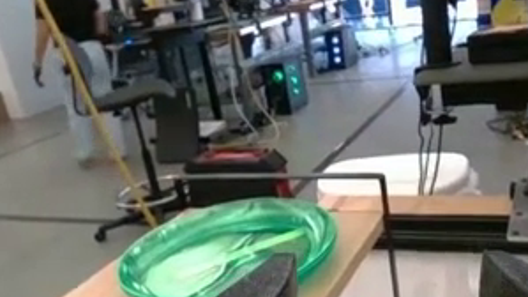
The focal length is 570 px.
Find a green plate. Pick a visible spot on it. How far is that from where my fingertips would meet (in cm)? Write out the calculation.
Where the fingertips would meet: pixel (389, 287), depth ~ 11.0 cm
Green plate: pixel (184, 262), depth ~ 41.0 cm
Ahead = object depth - fingertip depth = 41.0 - 11.0 = 30.0 cm
Right of the fingertips ~ -11.9 cm
Down from the fingertips ~ 3.5 cm
Total distance = sqrt(ahead**2 + right**2 + down**2) = sqrt(30.0**2 + (-11.9)**2 + 3.5**2) = 32.5 cm
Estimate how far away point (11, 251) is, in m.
2.92
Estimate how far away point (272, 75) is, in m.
4.33
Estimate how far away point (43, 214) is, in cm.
332.0
